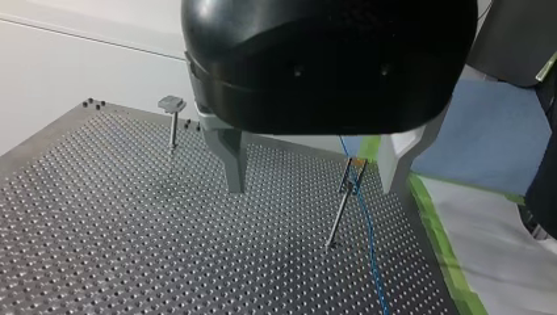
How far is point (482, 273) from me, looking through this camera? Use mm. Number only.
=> 718
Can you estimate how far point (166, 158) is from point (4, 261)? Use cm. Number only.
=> 36.5
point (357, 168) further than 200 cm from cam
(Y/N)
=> N
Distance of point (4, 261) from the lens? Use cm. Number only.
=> 50.3
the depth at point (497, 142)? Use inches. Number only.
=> 48.5
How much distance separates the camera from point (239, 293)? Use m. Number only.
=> 0.543
